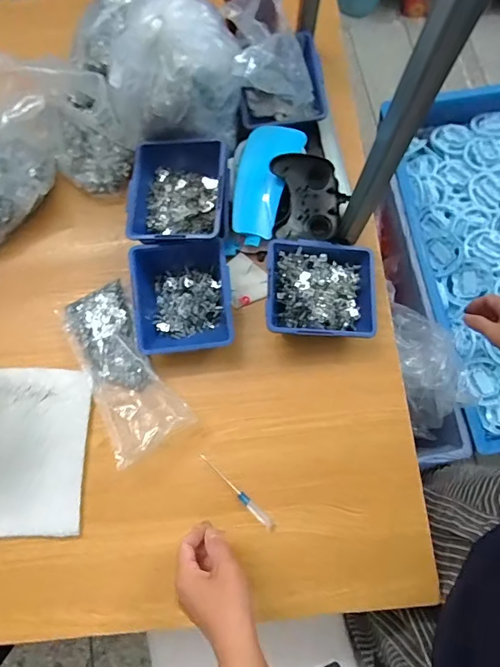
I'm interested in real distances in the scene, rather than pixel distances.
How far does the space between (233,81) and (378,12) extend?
1.205m

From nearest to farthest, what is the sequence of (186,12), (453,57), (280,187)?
(453,57) → (186,12) → (280,187)

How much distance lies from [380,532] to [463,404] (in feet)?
1.196

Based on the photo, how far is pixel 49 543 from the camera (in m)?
0.527

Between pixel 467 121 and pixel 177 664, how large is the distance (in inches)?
49.95

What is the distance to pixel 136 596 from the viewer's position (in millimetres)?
514

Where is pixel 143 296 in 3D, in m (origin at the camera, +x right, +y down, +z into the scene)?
(-0.139, -0.048, 0.577)

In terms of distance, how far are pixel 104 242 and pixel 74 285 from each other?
74 mm

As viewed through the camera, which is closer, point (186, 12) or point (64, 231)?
point (186, 12)

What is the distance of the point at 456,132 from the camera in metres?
1.029

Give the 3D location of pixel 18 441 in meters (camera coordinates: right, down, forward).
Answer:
(-0.295, 0.137, 0.559)

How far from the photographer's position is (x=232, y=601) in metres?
0.394

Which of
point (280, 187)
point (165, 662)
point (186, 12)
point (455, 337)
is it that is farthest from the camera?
point (455, 337)

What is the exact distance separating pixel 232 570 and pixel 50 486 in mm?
265

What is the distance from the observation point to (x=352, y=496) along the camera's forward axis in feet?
1.758

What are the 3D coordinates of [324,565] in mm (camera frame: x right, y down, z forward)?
(87, 272, 514)

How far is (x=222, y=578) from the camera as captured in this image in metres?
0.408

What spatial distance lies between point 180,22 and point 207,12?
0.035 metres

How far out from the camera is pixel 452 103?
102.2 cm

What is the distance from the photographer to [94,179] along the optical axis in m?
0.621

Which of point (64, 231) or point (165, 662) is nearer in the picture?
point (64, 231)

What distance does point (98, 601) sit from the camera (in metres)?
0.514

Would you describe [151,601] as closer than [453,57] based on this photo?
No
